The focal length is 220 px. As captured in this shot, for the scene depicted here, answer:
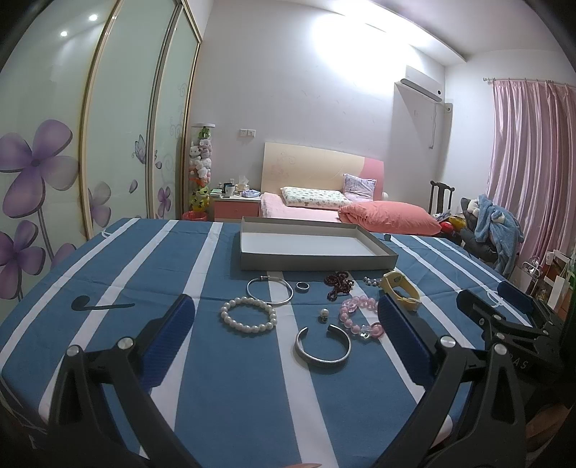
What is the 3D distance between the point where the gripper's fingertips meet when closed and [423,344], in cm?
8.4

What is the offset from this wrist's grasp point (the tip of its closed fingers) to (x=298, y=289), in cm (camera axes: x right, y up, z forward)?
(1.8, -5.3, 21.6)

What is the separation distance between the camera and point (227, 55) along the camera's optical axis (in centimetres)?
180.5

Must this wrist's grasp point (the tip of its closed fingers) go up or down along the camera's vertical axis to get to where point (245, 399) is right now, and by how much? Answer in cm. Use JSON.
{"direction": "down", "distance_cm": 11.8}

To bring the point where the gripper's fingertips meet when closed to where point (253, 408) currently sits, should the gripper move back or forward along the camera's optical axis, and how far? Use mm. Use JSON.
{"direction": "forward", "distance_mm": 23}

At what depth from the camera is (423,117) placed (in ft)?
7.964

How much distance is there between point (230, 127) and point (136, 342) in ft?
8.075

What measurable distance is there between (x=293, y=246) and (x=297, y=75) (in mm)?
2380

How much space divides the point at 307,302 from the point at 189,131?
2336 mm

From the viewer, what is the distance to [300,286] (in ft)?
1.162

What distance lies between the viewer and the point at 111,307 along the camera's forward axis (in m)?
0.224

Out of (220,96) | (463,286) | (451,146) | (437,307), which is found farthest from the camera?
(451,146)

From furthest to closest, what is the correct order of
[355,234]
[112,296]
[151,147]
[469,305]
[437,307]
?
[151,147]
[355,234]
[437,307]
[112,296]
[469,305]

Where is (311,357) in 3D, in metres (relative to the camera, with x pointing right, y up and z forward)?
(0.026, -0.133, 0.213)

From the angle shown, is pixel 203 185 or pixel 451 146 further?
pixel 451 146

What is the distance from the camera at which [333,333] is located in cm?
26.2

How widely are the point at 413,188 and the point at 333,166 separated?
1.335 meters

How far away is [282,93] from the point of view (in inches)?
82.16

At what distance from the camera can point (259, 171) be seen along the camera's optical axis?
2.363 meters

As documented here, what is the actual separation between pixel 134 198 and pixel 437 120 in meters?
3.862

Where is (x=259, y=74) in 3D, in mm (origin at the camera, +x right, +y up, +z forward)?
(-317, 1773, 1960)

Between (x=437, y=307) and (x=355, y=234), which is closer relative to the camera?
(x=437, y=307)

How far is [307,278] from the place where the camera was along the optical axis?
0.381m

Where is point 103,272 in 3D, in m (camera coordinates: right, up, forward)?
(-0.327, -0.067, 0.288)

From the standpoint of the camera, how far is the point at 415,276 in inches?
16.68

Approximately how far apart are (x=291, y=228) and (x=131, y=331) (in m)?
0.449

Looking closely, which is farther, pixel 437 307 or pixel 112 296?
pixel 437 307
